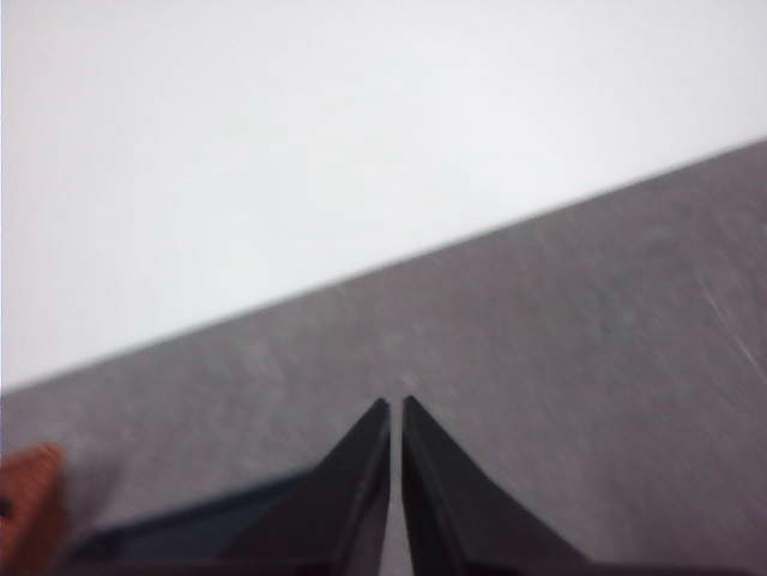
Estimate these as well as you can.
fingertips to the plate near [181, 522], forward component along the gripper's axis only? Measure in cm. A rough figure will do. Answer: Something like 24 centimeters.
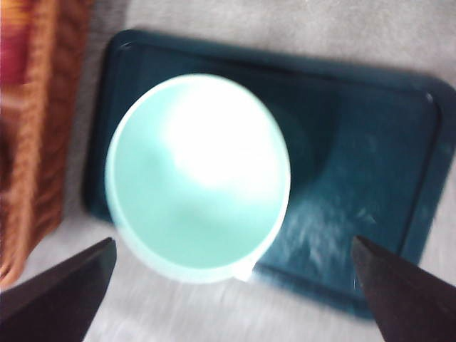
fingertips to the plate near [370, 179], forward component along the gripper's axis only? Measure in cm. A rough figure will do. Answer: Something like 9 centimeters.
